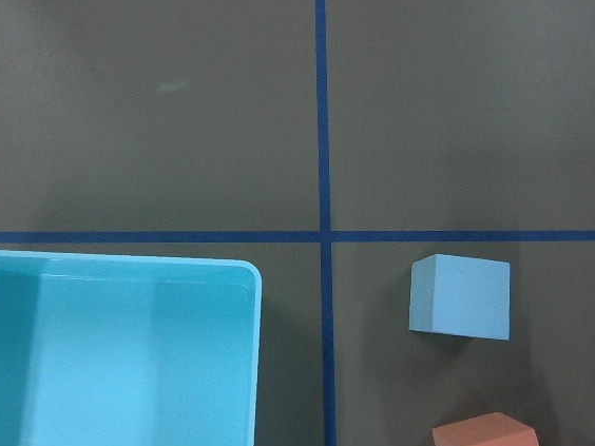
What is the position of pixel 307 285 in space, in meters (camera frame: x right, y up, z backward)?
(0.009, -0.055, -0.434)

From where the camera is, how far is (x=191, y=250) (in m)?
0.433

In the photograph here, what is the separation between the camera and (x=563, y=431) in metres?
0.427

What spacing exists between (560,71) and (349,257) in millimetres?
283

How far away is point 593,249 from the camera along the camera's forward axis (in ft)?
1.496

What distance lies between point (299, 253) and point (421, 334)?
12.9 centimetres

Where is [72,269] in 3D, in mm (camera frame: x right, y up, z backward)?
(-174, -36, -377)

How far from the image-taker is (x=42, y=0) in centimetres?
46.2

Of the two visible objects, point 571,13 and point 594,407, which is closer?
point 594,407

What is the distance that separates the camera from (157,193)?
43.9 cm

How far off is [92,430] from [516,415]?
35.9 cm

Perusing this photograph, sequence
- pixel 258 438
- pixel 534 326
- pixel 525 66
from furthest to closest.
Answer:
pixel 525 66 > pixel 534 326 > pixel 258 438

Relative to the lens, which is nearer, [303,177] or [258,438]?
[258,438]

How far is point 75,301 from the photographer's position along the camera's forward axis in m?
0.417

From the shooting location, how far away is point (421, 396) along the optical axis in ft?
1.392

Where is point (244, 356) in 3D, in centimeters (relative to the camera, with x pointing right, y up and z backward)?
(-4.6, -11.4, -41.9)

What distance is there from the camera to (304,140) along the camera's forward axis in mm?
456

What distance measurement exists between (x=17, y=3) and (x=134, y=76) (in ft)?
0.445

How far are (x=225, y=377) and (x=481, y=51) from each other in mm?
392

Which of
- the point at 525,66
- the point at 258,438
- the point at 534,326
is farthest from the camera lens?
the point at 525,66

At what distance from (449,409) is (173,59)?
1.323ft

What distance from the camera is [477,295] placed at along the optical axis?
0.385 metres
